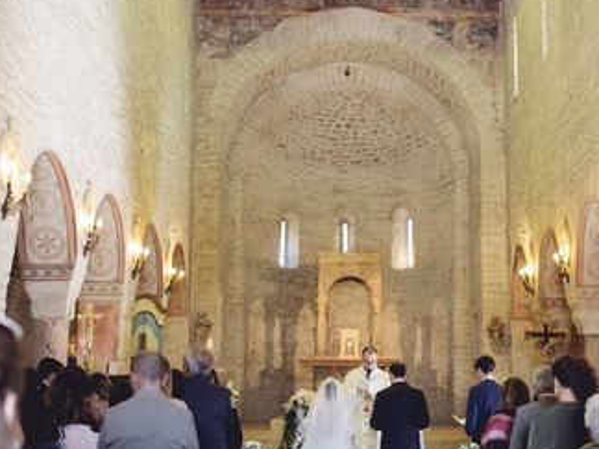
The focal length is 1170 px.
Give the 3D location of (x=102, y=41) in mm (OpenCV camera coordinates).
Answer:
(-2255, -2098, 13349)

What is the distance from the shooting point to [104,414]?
617cm

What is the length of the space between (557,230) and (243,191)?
893 centimetres

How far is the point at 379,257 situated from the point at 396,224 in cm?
149

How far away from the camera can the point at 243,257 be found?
2369cm

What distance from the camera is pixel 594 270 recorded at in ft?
49.1

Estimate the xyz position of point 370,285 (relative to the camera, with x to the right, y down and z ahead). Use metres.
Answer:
(1.44, 1.22, 23.57)

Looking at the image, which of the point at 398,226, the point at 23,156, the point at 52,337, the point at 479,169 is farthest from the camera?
the point at 398,226

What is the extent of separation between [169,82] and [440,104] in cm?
666

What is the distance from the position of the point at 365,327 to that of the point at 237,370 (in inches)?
117

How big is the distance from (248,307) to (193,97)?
17.5ft

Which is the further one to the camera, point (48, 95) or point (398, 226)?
point (398, 226)

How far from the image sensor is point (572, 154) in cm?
1500

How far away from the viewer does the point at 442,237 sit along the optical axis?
78.6 feet

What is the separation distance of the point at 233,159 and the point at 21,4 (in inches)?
503

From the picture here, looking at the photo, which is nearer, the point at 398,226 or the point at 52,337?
the point at 52,337

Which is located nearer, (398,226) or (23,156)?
(23,156)

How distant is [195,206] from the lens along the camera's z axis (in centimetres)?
2110

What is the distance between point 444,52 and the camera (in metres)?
21.1

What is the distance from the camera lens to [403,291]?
81.0 feet

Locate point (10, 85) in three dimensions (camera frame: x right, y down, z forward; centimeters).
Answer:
(-245, -118, 994)

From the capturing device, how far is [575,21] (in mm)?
14529

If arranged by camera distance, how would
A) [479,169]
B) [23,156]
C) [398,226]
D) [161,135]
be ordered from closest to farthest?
[23,156]
[161,135]
[479,169]
[398,226]
